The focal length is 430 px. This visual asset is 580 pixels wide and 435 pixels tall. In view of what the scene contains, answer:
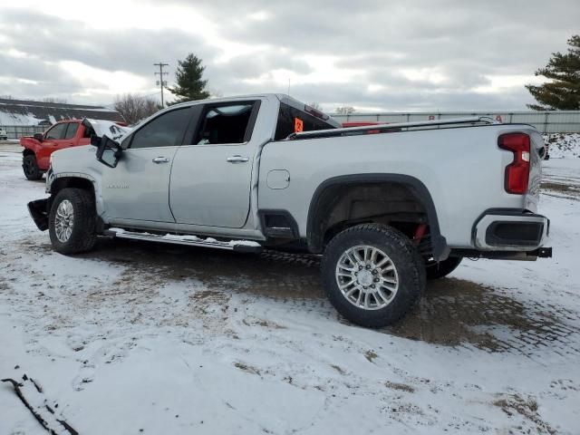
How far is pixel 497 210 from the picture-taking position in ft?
9.16

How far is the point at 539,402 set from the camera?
236cm

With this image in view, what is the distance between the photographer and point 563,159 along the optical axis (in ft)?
77.1

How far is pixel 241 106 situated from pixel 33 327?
2592mm

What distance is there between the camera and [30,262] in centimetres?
468

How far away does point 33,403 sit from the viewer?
2137 millimetres

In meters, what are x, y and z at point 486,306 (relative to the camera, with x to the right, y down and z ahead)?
(1.79, 0.81, 3.88)

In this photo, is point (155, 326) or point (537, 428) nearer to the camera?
point (537, 428)

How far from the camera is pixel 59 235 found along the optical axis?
510 cm

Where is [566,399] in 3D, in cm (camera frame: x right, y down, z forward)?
(156, 102, 240)

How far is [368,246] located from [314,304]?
0.88 meters

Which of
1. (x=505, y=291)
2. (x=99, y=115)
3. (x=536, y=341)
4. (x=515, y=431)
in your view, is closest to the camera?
(x=515, y=431)

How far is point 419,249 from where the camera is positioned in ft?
11.4

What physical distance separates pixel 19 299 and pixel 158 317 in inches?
49.9

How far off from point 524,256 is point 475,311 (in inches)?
35.7

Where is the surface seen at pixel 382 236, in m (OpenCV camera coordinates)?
(0.69, 0.14, 3.15)

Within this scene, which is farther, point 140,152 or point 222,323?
point 140,152

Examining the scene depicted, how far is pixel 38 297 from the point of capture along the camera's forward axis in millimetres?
3619

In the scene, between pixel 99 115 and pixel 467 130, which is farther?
pixel 99 115

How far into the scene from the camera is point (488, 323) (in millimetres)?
3480

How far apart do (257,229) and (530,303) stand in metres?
2.67

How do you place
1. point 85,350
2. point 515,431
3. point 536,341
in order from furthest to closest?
point 536,341 → point 85,350 → point 515,431

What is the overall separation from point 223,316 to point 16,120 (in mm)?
73371
